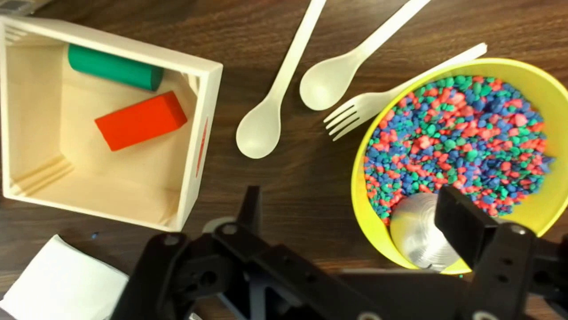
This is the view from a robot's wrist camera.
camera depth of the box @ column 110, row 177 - 30.9 cm
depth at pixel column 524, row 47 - 28.0 cm
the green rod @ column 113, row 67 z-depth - 24.7 cm
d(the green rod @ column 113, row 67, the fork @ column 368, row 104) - 20.9 cm
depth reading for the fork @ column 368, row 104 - 28.9 cm
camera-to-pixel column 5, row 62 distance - 21.7 cm
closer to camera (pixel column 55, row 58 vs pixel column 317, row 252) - Pixel column 55, row 58
